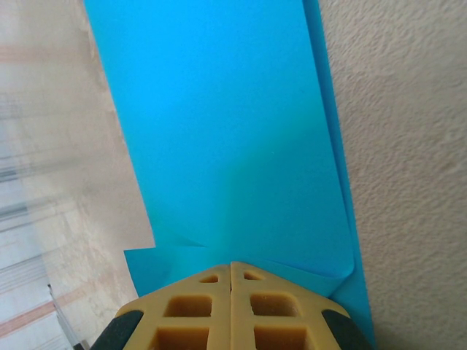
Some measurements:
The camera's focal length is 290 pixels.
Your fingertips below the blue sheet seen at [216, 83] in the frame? Yes.
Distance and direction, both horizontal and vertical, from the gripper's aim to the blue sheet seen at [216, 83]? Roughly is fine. 1 centimetre to the left; 6 centimetres up.
